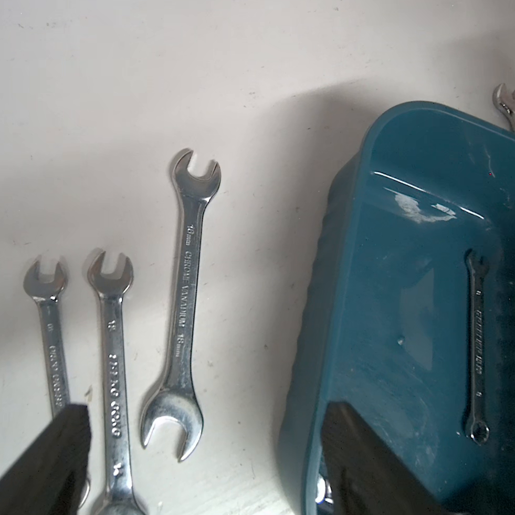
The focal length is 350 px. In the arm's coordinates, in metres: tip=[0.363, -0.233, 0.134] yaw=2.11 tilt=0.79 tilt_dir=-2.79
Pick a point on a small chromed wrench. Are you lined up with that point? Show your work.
Small chromed wrench: at (174, 405)
Going straight down, the gripper lands at: (172, 374)
Gap right in the image ≈ 0.001 m
Gap up in the image ≈ -0.016 m
Image right, in the arm's axes = (cos(yaw), sin(yaw)) = (cos(2.11), sin(2.11)) = (-0.513, 0.858)
Image up, in the arm's axes = (-sin(yaw), cos(yaw)) = (-0.858, -0.513)
Move = gap right × image right + gap up × image up = 0.001 × (-0.513, 0.858) + (-0.016) × (-0.858, -0.513) = (0.013, 0.009) m
New position = tip + move = (0.363, -0.233) + (0.013, 0.009) = (0.376, -0.224) m
Distance to move = √(0.013² + 0.009²) = 0.016 m
Lined up (within 0.02 m)? 0.016 < 0.02, so yes
